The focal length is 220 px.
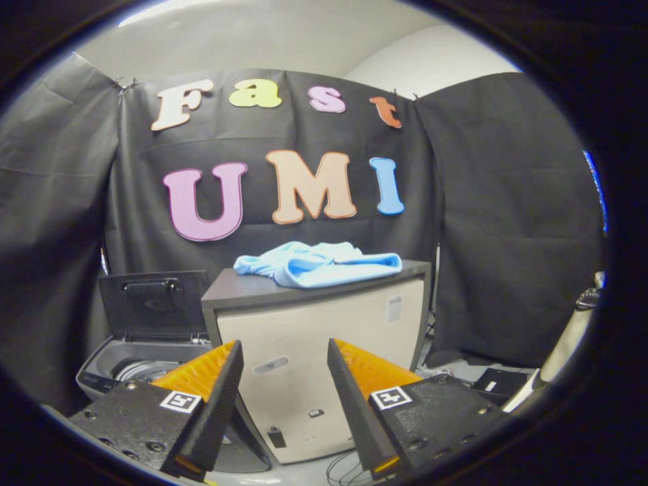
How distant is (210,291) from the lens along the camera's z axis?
11.24 inches

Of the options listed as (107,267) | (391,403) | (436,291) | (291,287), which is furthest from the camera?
(436,291)

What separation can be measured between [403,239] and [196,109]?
1.079 m

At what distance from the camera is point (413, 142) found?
3.354 feet

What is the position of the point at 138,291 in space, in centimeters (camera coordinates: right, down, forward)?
(-47.8, 14.2, 41.2)

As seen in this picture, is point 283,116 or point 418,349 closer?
point 418,349

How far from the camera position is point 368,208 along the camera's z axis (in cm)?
88.1

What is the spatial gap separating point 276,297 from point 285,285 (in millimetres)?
27

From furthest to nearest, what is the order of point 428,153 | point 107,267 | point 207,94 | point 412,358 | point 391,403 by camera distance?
point 428,153 → point 207,94 → point 107,267 → point 412,358 → point 391,403

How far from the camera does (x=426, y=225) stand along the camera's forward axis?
100.7 centimetres

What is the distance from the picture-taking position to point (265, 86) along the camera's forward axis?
719mm

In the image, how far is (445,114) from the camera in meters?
0.977

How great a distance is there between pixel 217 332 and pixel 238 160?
0.662 metres

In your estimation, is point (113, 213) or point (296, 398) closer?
point (296, 398)

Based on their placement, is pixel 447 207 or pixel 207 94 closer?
pixel 207 94

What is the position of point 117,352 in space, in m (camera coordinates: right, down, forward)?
(-0.583, 0.365, 0.342)

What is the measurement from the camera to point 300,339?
0.966 ft

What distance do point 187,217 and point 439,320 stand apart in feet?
4.830

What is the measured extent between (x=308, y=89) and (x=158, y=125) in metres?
0.688

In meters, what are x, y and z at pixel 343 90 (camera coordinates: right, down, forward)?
(0.141, -0.897, 0.869)

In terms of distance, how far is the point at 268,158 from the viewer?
2.342 feet

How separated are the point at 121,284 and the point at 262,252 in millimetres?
482

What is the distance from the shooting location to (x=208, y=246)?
0.685 m
